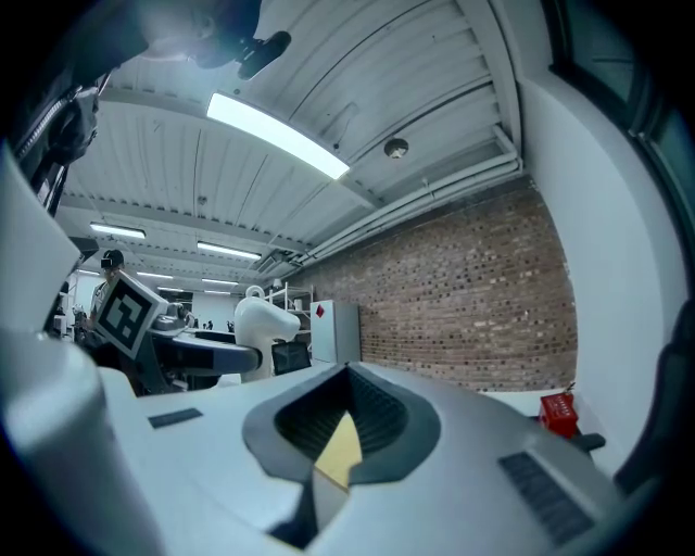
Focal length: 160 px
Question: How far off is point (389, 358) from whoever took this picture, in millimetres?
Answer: 1989 millimetres.

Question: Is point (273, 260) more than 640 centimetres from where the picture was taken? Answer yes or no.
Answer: No.

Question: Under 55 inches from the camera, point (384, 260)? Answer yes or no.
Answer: No.

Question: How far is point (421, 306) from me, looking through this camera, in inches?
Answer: 71.2 inches.

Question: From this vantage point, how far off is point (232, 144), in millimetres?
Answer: 1098 millimetres.

